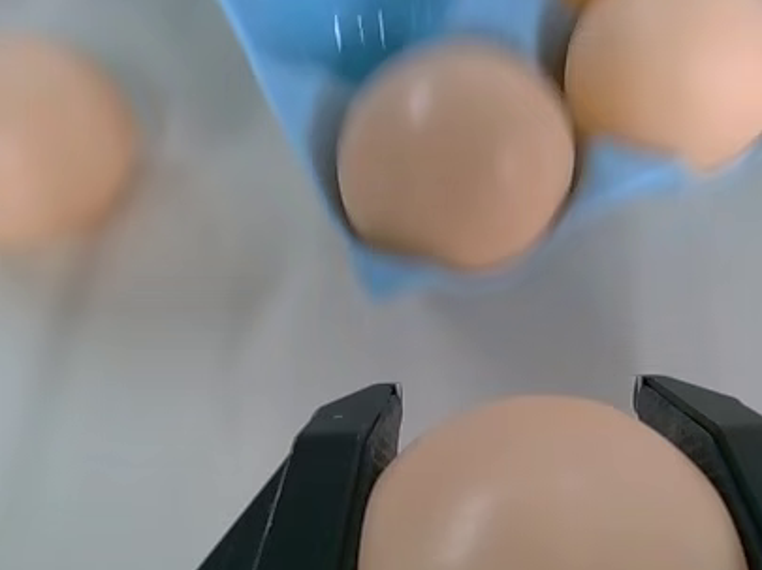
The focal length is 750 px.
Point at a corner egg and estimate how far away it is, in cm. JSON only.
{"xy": [458, 149], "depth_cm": 11.2}
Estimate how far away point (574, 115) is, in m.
0.132
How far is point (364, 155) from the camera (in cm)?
11.9
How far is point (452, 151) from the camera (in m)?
0.113
